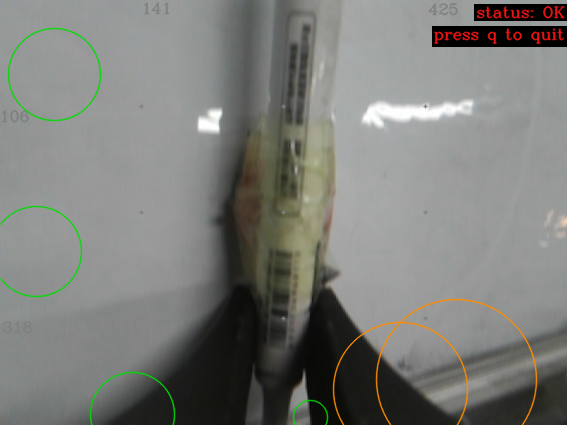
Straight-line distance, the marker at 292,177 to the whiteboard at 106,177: forty-nine millimetres.
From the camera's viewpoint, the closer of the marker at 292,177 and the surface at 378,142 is the marker at 292,177.
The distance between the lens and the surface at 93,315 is one hundred sixteen millimetres.
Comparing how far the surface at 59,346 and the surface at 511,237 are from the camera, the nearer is the surface at 59,346.
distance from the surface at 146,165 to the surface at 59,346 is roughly fifty-two millimetres
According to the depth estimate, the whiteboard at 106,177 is one hundred twelve millimetres from the camera.
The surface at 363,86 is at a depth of one hundred thirty-four millimetres.
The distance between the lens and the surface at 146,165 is one hundred fifteen millimetres.
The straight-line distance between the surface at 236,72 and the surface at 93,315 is seventy-five millimetres.
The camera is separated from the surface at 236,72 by one hundred nineteen millimetres.
